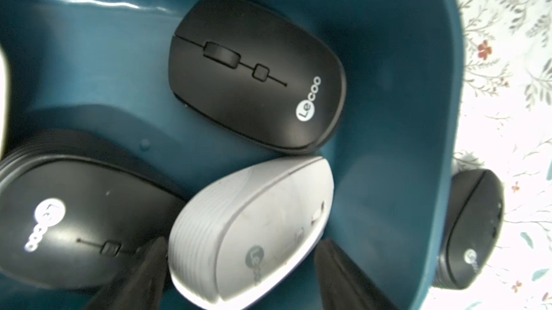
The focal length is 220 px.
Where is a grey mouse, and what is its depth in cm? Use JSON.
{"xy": [252, 238], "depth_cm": 8.7}
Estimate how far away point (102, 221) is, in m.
0.089
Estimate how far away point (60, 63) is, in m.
0.103
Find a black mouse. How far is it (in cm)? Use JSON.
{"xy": [76, 222], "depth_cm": 8.6}
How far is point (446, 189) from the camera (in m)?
0.091
